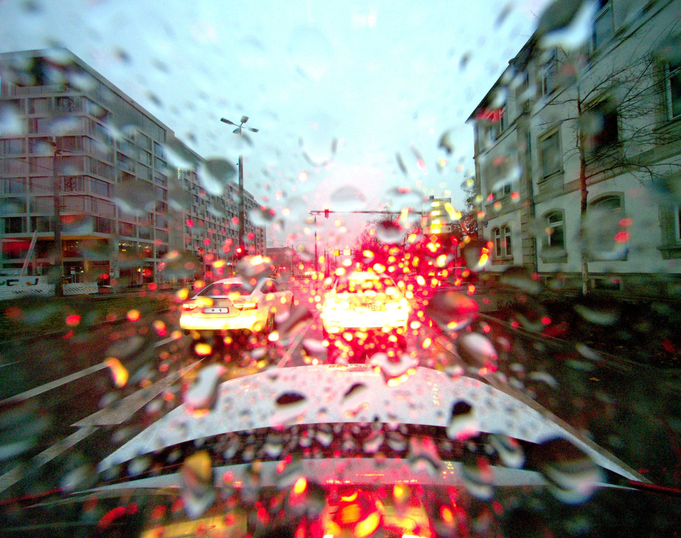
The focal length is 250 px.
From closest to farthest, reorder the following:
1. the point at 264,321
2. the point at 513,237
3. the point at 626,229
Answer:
1. the point at 264,321
2. the point at 626,229
3. the point at 513,237

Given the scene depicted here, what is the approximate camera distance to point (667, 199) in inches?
304

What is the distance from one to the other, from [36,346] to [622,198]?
1730 centimetres

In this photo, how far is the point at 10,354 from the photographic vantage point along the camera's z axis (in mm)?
5222

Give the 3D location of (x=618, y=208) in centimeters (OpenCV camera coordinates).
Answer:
(988, -209, 921)

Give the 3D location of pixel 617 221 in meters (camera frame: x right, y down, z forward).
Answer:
(10.16, -1.70, 9.52)

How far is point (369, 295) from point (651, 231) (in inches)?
389

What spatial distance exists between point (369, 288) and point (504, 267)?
46.6 feet

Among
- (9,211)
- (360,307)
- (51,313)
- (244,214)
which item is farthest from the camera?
(9,211)

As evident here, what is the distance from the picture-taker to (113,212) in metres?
44.3

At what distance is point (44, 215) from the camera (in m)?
39.9

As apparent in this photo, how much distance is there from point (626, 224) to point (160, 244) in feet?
222

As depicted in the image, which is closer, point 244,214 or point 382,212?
point 382,212

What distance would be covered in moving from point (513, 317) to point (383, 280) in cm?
427

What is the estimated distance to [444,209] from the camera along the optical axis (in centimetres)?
1608

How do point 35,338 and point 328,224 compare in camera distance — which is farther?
point 328,224

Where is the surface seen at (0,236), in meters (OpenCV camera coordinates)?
(-54.27, -4.77, 40.12)

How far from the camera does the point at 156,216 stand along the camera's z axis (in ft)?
177

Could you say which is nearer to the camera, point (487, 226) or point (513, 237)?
point (513, 237)

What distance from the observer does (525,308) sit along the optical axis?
22.1 feet

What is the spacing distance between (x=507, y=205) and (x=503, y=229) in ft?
4.98

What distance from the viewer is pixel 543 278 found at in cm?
1271

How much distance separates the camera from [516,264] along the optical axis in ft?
47.6
